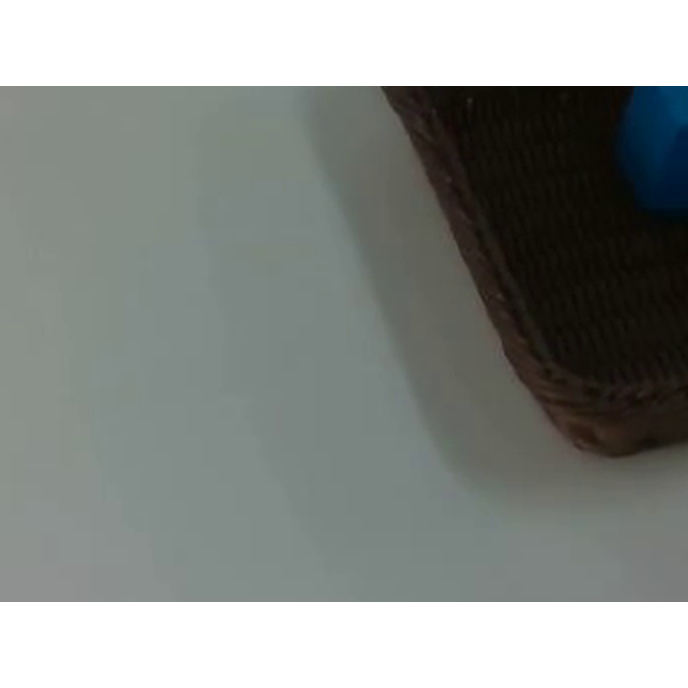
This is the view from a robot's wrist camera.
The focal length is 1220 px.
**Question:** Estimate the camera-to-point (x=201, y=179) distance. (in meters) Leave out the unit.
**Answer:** 0.619

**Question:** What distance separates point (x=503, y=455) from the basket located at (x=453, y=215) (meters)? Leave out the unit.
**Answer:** 0.100

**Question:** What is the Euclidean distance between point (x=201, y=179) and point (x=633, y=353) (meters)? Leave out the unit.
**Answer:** 0.233

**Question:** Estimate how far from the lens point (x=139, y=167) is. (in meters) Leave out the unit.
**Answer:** 0.625

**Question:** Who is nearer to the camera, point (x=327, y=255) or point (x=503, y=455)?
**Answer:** point (x=503, y=455)

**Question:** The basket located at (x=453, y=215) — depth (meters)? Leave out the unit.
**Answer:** 0.504

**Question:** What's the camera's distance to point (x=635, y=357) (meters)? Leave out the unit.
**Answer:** 0.522

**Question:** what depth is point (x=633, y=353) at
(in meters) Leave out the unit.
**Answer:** 0.524

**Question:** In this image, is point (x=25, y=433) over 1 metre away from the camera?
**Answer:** no

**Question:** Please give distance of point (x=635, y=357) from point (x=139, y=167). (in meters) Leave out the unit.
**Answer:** 0.266

